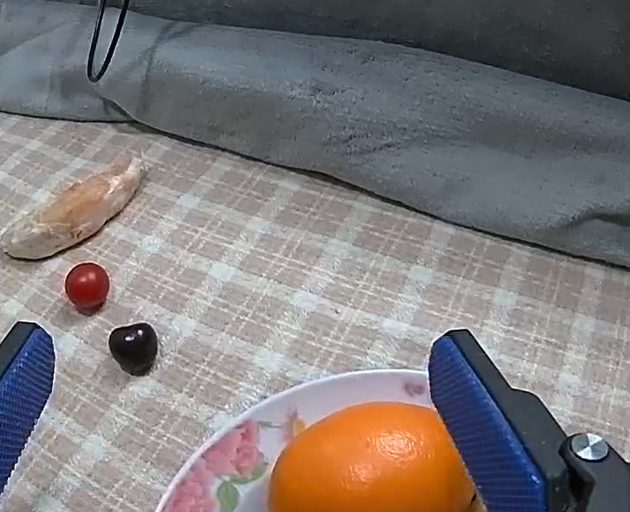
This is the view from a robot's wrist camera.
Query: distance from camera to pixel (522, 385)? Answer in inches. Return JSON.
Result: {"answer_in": 9.9}
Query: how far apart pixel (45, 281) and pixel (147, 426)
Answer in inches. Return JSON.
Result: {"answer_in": 4.5}
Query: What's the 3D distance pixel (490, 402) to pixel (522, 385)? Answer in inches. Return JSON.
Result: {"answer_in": 6.9}
